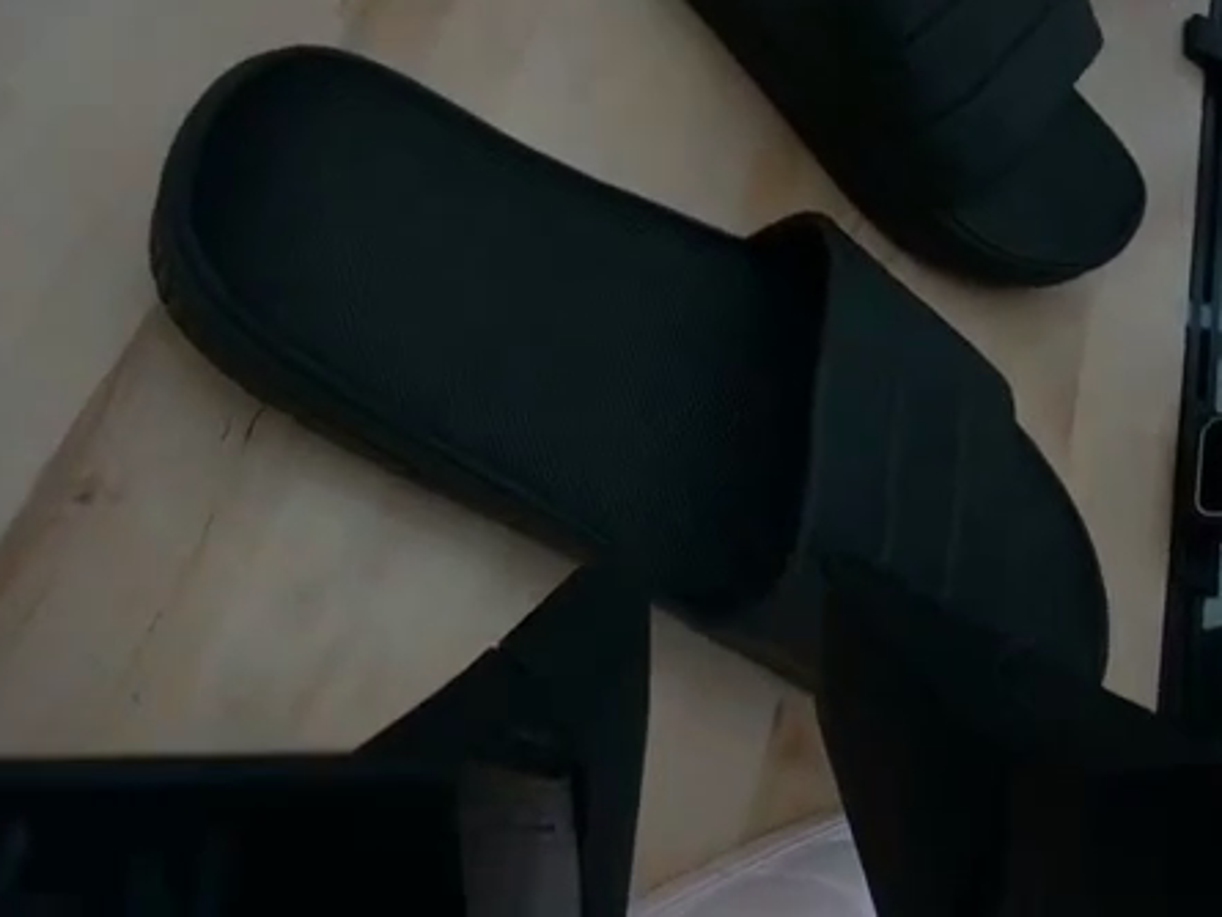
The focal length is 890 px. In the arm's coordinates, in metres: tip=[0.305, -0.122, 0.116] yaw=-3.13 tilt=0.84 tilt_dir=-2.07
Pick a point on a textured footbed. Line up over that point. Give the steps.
Textured footbed: at (525, 336)
Going straight down, the gripper lands at: (444, 675)
Offset right in the image ≈ 0.003 m
Offset up in the image ≈ 0.073 m
Image right, in the arm's axes = (cos(yaw), sin(yaw)) = (cos(-3.13), sin(-3.13)) = (-1.000, -0.012)
Image up, in the arm's axes = (-sin(yaw), cos(yaw)) = (0.012, -1.000)
Move = offset right · image right + offset up · image up = 0.003 · (-1.000, -0.012) + 0.073 · (0.012, -1.000) = (-0.002, -0.073) m
Target = tip + move = (0.305, -0.122) + (-0.002, -0.073) = (0.303, -0.195) m
Length of the move = √((-0.002)² + (-0.073)²) = 0.073 m
Lined up before moving (within 0.02 m)? 0.073 ≥ 0.02, so no
